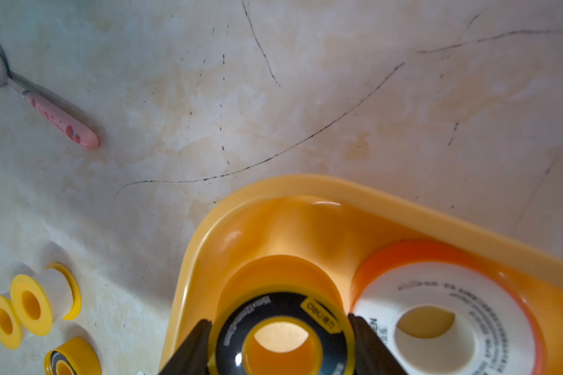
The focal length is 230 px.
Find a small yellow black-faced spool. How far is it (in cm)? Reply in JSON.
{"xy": [281, 289], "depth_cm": 7.7}
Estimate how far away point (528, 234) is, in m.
0.104
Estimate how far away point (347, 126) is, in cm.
12.5
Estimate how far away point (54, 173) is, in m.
0.210
